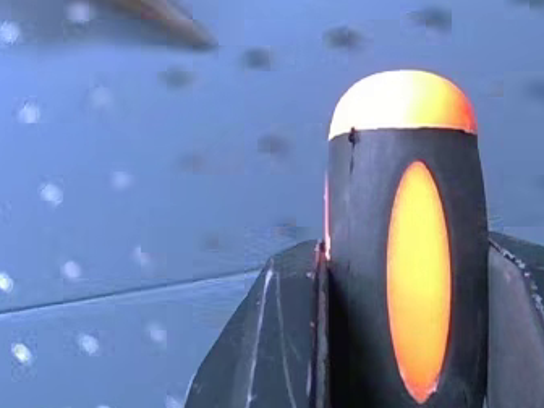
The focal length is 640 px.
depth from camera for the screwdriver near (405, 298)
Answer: 82 mm
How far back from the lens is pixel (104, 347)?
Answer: 198 mm
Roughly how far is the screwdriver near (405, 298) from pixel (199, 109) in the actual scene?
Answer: 111 mm
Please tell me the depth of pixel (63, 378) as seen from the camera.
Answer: 203 mm
